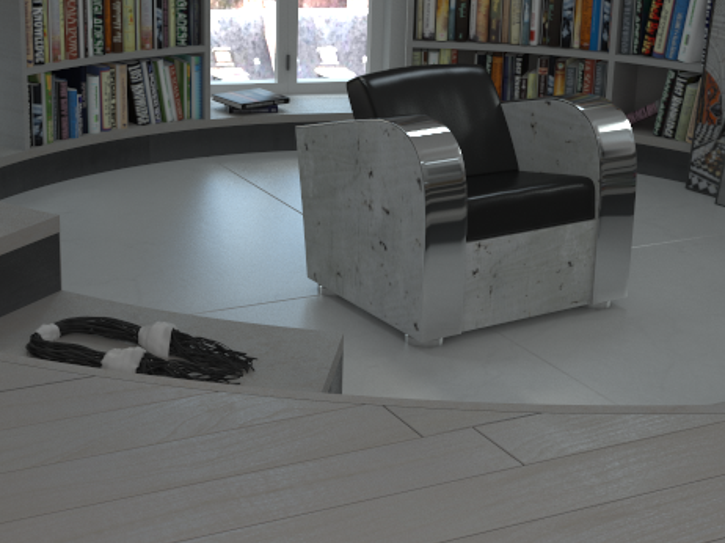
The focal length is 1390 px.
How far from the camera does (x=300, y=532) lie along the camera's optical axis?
1755 millimetres

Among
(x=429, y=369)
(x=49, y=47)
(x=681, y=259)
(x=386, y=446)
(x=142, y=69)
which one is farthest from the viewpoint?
(x=142, y=69)

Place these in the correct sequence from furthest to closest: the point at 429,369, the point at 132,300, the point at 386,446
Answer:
the point at 132,300 > the point at 429,369 > the point at 386,446

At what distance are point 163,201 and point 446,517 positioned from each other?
12.8ft

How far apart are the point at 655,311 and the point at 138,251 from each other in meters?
1.79

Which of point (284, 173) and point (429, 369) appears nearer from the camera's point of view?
point (429, 369)

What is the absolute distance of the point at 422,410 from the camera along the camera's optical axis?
6.93ft

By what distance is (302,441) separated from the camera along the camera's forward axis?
6.55ft

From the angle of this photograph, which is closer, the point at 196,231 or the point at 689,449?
the point at 689,449

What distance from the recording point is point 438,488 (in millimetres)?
1880

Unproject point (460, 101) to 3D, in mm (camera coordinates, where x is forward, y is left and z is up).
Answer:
(4634, -325, 567)

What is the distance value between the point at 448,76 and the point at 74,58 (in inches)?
72.5

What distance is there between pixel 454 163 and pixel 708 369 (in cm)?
94

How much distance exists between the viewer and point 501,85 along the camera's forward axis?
637 cm

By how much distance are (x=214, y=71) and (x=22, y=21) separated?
27270 millimetres

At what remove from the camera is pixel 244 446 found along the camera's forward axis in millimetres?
1973

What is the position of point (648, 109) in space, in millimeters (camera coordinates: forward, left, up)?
(6121, -1239, 708)

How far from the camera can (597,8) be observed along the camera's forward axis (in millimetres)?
6095

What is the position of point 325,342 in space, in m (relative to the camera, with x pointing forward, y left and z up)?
(2.81, 0.08, -0.14)

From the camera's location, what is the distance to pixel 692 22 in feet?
19.2

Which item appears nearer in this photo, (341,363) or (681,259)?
(341,363)

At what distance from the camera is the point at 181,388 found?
2.15 meters

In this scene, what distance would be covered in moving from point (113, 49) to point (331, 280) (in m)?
1.94
